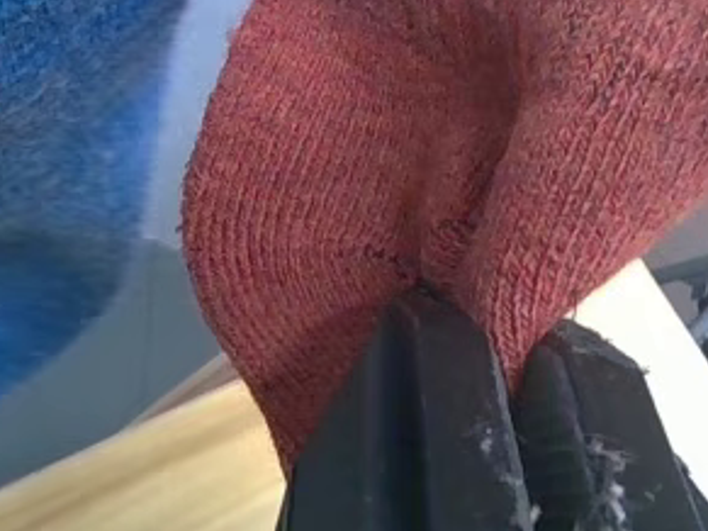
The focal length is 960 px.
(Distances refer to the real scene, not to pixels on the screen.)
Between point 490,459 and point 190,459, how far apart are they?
22.9 cm

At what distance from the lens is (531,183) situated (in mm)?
86

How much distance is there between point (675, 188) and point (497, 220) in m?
0.016

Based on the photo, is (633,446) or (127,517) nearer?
(633,446)

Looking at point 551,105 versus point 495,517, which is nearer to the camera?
point 495,517

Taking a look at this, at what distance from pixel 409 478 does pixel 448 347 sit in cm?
1.8

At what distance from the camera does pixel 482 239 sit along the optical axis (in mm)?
90

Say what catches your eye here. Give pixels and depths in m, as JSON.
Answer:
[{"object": "rust-red sock", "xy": [465, 157], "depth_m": 0.102}]

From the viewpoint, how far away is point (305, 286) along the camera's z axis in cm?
10.7

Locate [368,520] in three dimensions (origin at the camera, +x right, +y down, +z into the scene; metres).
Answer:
(0.001, 0.016, 0.060)

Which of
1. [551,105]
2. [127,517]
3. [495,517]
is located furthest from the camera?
[127,517]

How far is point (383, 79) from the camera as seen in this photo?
10.9cm

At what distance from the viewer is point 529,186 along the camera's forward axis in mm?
86

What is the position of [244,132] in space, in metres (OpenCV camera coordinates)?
(-0.012, -0.015, 0.107)

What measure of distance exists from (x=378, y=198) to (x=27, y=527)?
0.590 ft

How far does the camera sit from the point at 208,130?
0.109m

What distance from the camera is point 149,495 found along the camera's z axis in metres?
0.270

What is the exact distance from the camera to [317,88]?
0.358 feet
